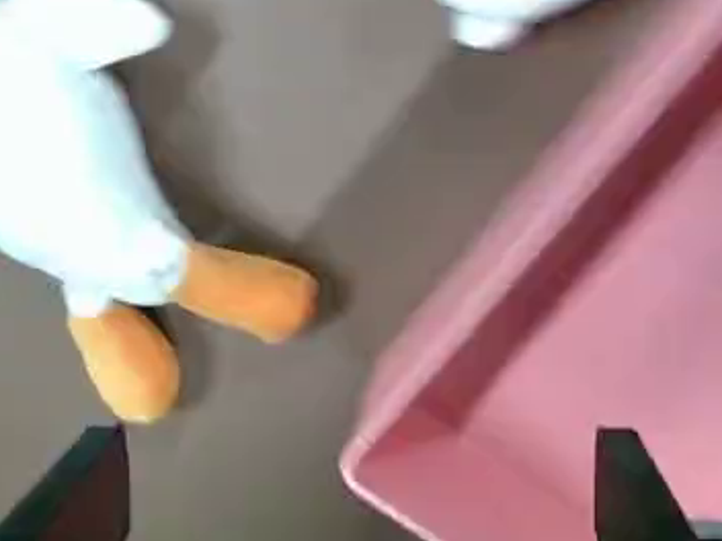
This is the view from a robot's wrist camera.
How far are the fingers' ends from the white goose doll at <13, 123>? 11.0 in
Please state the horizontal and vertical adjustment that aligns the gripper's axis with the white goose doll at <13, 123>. 6.9 in to the left / 1.8 in up
